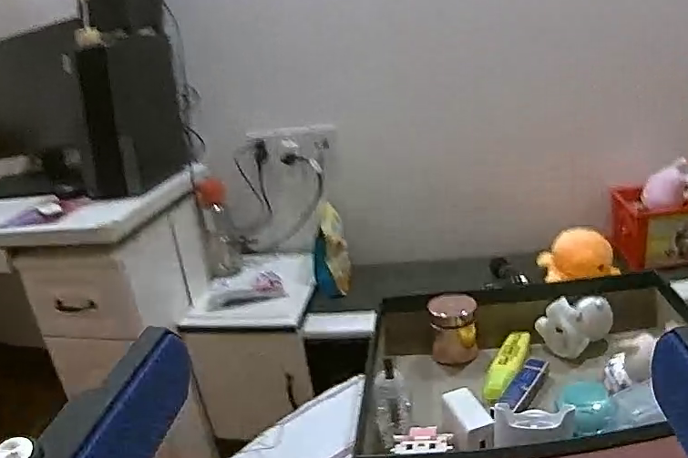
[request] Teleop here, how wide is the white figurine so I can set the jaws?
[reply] 0.2 ft
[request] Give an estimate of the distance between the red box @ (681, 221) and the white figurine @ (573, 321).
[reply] 3.1 ft
